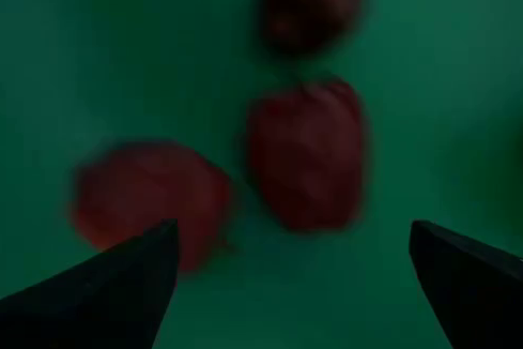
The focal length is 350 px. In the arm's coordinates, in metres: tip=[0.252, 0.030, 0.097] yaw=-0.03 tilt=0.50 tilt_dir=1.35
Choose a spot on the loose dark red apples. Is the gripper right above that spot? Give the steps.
Loose dark red apples: at (307, 154)
Going straight down, the gripper lands at: (265, 225)
Error right in the picture: about 0.015 m
Error up in the picture: about 0.035 m
Picture right, in the arm's axes = (cos(yaw), sin(yaw)) = (cos(-0.03), sin(-0.03)) = (1.000, -0.030)
Picture up, in the arm's axes = (-sin(yaw), cos(yaw)) = (0.030, 1.000)
Move = error right * picture right + error up * picture up = 0.015 * (1.000, -0.030) + 0.035 * (0.030, 1.000) = (0.016, 0.035) m
New position = tip + move = (0.252, 0.030) + (0.016, 0.035) = (0.268, 0.065) m
Distance to move = sqrt(0.016^2 + 0.035^2) = 0.038 m
Lined up (within 0.02 m)? 0.038 >= 0.02, so no
